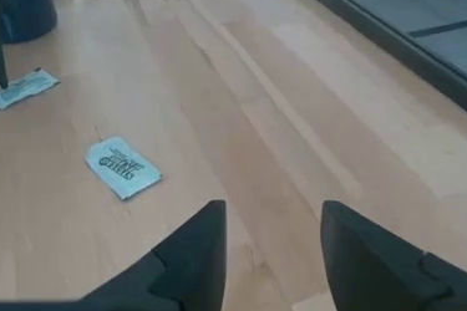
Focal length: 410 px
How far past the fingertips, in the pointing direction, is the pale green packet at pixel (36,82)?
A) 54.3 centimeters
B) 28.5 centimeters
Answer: B
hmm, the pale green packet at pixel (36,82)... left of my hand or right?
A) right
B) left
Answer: B
